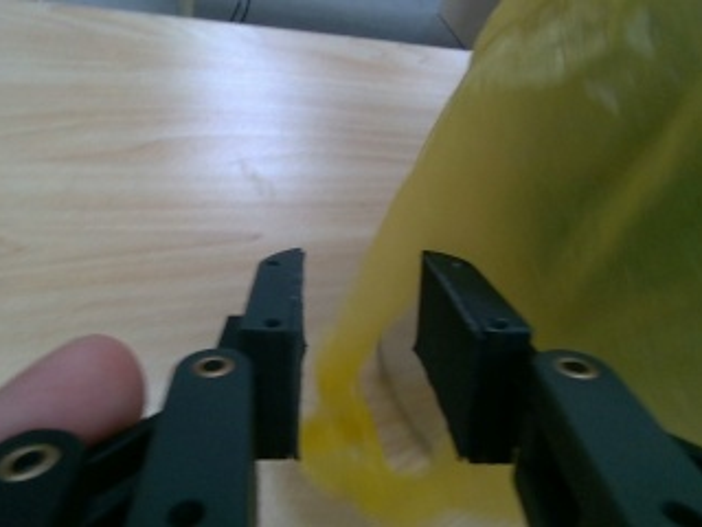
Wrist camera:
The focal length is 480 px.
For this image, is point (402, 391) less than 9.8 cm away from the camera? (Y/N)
N
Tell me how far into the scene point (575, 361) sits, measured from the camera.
~7.3 cm
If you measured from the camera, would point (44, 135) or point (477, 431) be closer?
point (477, 431)
